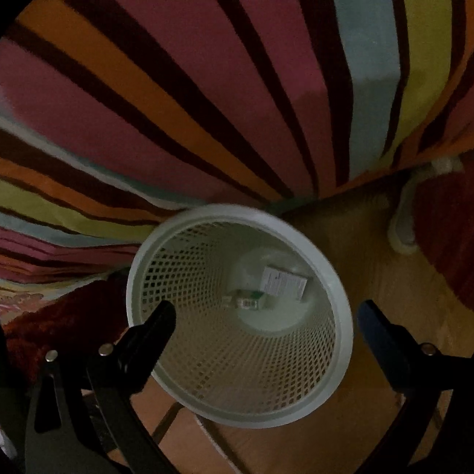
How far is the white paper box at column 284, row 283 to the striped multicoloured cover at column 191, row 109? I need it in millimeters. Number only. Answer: 341
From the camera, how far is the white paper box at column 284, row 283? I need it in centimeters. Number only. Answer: 39.2
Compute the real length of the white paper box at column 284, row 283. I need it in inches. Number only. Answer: 3.2
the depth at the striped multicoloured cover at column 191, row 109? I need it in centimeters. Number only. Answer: 8.8
